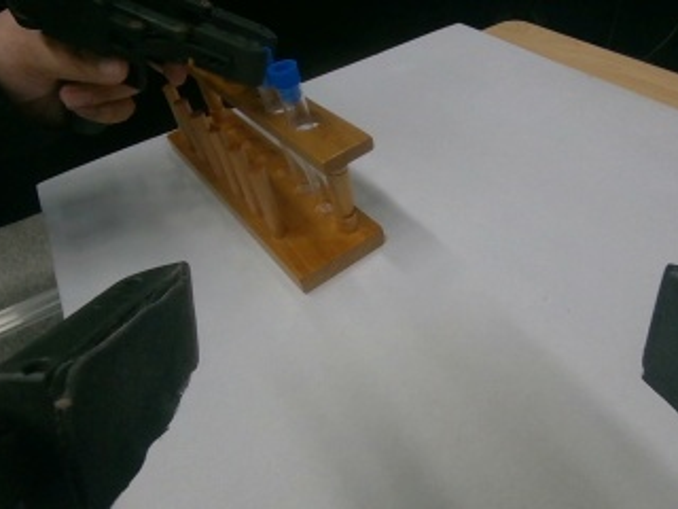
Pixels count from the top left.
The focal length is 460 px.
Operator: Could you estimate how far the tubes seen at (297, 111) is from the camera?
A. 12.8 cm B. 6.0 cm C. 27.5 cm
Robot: C
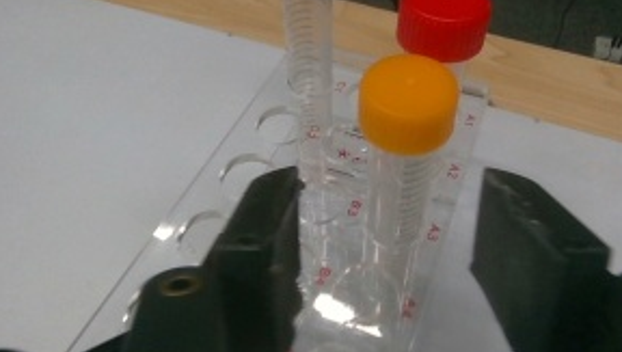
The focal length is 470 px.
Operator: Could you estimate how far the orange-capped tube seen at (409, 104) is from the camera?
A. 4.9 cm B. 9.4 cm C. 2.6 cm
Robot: B
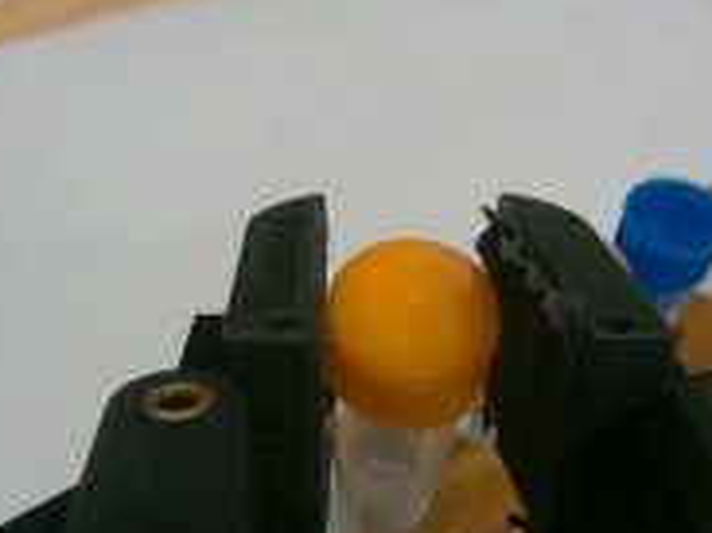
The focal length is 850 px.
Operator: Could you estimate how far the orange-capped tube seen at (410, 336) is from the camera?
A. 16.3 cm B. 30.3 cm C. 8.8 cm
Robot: C
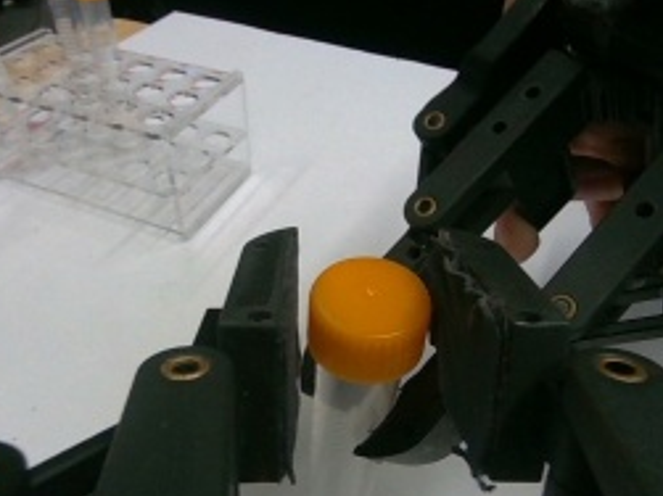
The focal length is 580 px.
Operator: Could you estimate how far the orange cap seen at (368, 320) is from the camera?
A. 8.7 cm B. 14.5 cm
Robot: A
